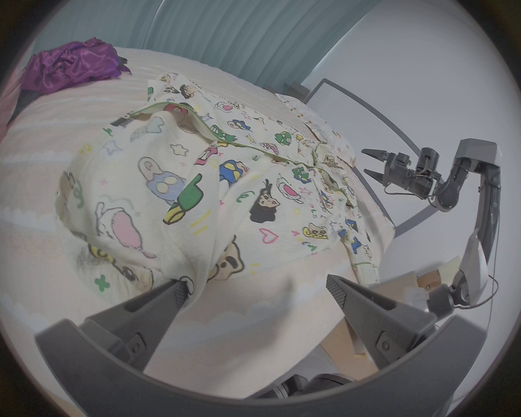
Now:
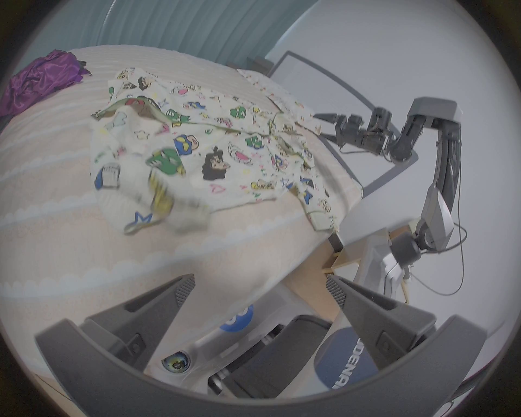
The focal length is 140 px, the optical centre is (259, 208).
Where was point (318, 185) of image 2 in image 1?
[361, 228]
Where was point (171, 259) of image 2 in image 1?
[206, 334]
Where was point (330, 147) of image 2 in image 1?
[364, 181]
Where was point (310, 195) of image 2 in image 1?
[358, 243]
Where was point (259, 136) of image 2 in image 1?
[305, 167]
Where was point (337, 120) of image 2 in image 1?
[387, 159]
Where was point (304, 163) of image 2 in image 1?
[348, 201]
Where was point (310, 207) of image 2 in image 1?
[358, 257]
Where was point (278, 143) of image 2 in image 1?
[322, 177]
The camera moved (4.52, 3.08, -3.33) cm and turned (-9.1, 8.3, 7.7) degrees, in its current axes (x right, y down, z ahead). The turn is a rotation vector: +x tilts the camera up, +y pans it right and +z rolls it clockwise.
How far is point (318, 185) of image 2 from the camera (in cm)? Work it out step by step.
Match in image 1: (361, 228)
Lens distortion: too large to triangulate
Depth ~ 37.6 cm
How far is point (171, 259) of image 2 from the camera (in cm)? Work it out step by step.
Match in image 1: (206, 334)
Lens distortion: too large to triangulate
Depth ~ 11.2 cm
